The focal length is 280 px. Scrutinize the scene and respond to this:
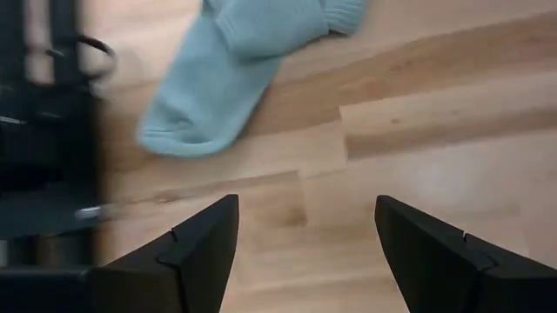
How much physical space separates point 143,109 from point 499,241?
0.314m

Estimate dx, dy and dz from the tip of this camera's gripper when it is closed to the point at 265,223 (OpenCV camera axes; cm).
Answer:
(-2.2, 3.5, 12.5)

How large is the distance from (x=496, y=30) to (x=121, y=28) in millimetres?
331

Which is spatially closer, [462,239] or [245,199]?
[462,239]

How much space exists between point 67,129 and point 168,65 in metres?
0.101

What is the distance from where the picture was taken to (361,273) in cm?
22.2

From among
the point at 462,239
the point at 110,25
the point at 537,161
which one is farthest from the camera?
the point at 110,25

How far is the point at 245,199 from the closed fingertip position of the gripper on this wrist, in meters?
0.135

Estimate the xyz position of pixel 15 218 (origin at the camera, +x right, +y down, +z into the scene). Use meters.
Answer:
(-0.218, 0.049, 0.230)

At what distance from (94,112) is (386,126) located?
0.837 feet

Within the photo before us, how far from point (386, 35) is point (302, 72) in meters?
0.077

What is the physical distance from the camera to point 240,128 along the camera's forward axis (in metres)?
0.235

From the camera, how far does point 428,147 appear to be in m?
0.224

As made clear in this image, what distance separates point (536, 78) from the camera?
219 mm

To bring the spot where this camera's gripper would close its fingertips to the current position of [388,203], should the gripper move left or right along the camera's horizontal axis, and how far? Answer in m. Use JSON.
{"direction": "right", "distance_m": 0.026}

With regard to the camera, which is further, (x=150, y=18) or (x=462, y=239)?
(x=150, y=18)

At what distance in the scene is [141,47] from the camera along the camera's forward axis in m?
0.263

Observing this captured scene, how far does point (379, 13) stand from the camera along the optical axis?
23.9 centimetres

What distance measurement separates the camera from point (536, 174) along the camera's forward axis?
21.3 centimetres

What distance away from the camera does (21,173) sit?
211mm

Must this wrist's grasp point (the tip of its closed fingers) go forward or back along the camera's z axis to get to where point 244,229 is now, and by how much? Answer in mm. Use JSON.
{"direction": "forward", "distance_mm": 126}

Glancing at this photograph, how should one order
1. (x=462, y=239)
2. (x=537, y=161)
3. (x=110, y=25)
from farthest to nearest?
1. (x=110, y=25)
2. (x=537, y=161)
3. (x=462, y=239)

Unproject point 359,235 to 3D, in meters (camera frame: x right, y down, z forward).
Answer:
(0.063, 0.061, 0.224)

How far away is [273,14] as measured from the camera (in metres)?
0.218

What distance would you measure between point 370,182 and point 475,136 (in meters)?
0.090

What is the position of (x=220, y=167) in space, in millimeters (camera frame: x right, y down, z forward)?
(-52, 7, 243)
